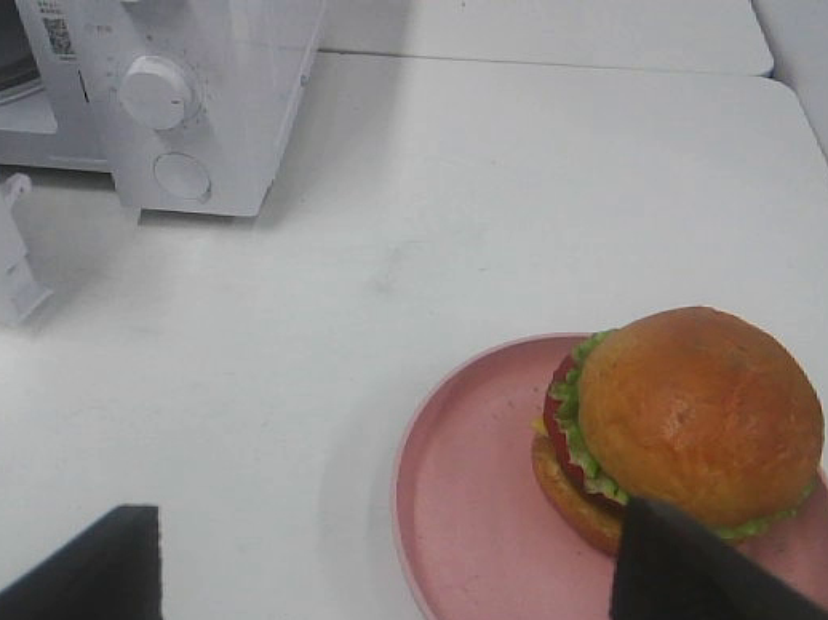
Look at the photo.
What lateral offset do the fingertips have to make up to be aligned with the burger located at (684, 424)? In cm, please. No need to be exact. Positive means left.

-11

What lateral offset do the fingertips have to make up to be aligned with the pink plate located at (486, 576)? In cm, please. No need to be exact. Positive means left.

-5

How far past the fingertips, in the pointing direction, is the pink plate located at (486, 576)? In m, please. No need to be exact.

0.21

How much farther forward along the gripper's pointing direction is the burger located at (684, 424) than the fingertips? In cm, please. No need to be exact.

17

